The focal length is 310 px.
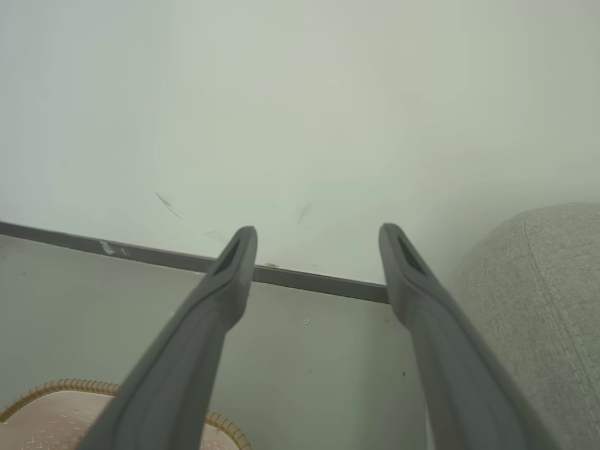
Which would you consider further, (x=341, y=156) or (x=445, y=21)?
(x=341, y=156)

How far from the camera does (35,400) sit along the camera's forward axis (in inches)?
12.51

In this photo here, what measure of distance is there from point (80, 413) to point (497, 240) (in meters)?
0.468

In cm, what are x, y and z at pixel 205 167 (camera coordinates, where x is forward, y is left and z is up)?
(46.6, 14.0, 8.7)

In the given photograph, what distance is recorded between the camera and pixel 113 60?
15.50 inches

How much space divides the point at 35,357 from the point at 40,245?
1.054 ft

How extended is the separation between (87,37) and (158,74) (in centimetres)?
10.0

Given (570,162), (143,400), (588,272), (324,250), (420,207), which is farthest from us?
(324,250)

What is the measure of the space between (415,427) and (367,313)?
0.598ft

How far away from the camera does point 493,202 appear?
0.380 m

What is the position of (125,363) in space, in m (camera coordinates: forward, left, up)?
(0.493, 0.276, -0.220)

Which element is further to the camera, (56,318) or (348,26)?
(56,318)

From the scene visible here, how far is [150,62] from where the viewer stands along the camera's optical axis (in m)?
0.382

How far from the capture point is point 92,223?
2.086 feet

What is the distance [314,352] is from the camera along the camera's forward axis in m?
0.495

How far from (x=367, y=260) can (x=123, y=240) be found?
49.9 centimetres

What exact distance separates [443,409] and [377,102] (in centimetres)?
33.4

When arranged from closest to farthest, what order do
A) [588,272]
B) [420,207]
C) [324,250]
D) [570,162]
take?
[588,272], [570,162], [420,207], [324,250]

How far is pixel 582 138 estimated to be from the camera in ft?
1.009

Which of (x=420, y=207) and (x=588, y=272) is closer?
(x=588, y=272)

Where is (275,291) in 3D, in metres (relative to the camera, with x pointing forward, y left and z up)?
(0.590, 0.046, -0.125)

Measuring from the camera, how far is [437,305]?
75mm

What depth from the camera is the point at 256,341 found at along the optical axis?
51.3 cm
